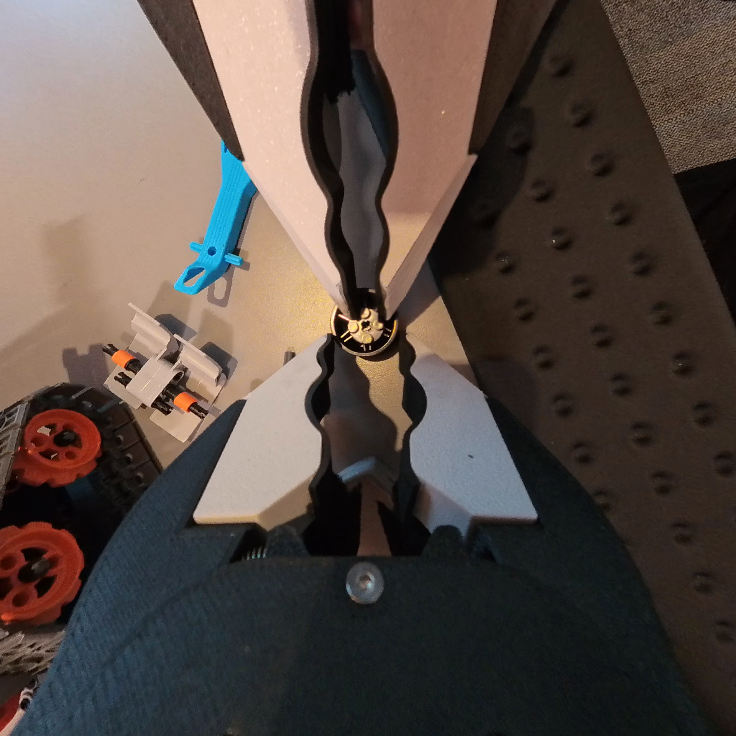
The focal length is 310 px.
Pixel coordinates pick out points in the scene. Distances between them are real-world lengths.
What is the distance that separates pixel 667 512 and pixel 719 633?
0.05 m

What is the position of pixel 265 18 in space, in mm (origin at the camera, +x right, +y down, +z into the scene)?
(-22, -74, 66)

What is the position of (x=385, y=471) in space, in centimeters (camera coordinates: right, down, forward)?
(0.8, 5.0, 14.9)

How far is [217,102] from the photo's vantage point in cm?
7.7

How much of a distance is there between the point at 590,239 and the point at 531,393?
67 millimetres

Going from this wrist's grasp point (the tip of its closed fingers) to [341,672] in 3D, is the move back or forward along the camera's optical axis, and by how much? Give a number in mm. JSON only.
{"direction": "back", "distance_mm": 111}

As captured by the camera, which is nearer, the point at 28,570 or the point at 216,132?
the point at 28,570

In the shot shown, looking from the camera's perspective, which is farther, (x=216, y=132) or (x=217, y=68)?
(x=216, y=132)

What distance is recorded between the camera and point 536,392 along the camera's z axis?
13.2 cm

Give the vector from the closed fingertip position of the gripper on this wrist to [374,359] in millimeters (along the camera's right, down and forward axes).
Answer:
(3, 11, 4)

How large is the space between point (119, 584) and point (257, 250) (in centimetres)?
14.6

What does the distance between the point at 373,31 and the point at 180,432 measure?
6.91 inches

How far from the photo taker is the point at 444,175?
0.08 m

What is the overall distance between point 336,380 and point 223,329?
6.6cm

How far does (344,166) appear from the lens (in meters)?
0.15

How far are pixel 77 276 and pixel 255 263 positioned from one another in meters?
0.10

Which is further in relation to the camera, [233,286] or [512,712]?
[233,286]

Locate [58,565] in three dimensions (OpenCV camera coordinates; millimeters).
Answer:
(-125, 80, 125)

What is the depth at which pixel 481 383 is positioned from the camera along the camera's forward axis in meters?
0.14

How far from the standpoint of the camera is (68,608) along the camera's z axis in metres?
0.13

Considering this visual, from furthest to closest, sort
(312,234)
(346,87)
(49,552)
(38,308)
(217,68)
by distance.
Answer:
(38,308) → (346,87) → (49,552) → (312,234) → (217,68)

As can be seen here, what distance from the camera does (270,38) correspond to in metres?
0.07

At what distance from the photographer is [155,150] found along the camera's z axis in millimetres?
163

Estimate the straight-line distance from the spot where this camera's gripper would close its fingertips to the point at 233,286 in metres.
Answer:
0.08

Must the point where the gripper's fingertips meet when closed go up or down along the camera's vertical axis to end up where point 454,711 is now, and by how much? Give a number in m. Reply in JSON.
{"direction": "down", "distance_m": 0.057}

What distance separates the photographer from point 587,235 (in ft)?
0.41

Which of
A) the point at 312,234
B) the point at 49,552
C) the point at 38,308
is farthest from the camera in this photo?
the point at 38,308
